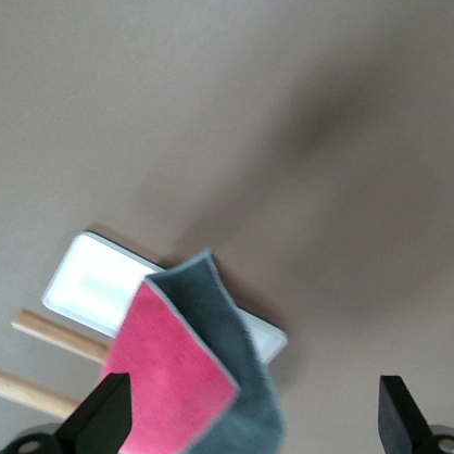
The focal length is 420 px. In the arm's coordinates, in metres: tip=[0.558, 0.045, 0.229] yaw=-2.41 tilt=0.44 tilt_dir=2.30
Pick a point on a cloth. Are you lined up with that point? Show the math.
Cloth: pixel (194, 376)
Going straight down, the gripper lands at: (270, 157)
Offset right in the image ~ -0.068 m
Offset up in the image ~ -0.157 m
Image right, in the arm's axes = (cos(yaw), sin(yaw)) = (cos(-2.41), sin(-2.41)) = (-0.744, -0.668)
Image up, in the arm's axes = (-sin(yaw), cos(yaw)) = (0.668, -0.744)
Move = offset right * image right + offset up * image up = -0.068 * (-0.744, -0.668) + (-0.157) * (0.668, -0.744) = (-0.054, 0.162) m
New position = tip + move = (0.558, 0.045) + (-0.054, 0.162) = (0.504, 0.207) m
Distance to move = sqrt((-0.054)**2 + 0.162**2) = 0.171 m
Lined up (within 0.02 m)? 0.171 >= 0.02, so no
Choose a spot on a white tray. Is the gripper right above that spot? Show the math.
White tray: pixel (97, 278)
Going straight down, the gripper lands at: (270, 157)
Offset right in the image ~ -0.180 m
Offset up in the image ~ -0.122 m
Image right, in the arm's axes = (cos(yaw), sin(yaw)) = (cos(-2.41), sin(-2.41)) = (-0.744, -0.668)
Image up, in the arm's axes = (-sin(yaw), cos(yaw)) = (0.668, -0.744)
Move = offset right * image right + offset up * image up = -0.180 * (-0.744, -0.668) + (-0.122) * (0.668, -0.744) = (0.052, 0.211) m
New position = tip + move = (0.558, 0.045) + (0.052, 0.211) = (0.610, 0.256) m
Distance to move = sqrt(0.052**2 + 0.211**2) = 0.217 m
Lined up (within 0.02 m)? 0.217 >= 0.02, so no
